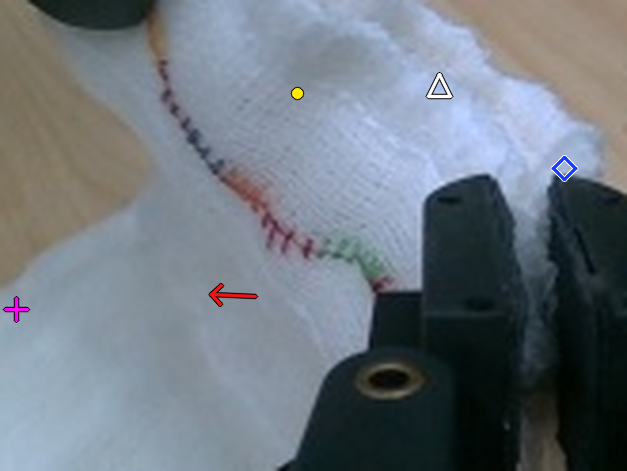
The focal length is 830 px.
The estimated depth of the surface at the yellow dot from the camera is 0.111 metres.
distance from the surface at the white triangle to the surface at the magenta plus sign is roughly 0.143 metres
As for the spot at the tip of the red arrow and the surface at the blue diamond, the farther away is the spot at the tip of the red arrow.
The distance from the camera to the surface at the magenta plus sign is 0.218 metres.
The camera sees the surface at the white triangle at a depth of 0.112 metres.
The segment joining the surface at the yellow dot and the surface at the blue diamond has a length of 0.037 metres.
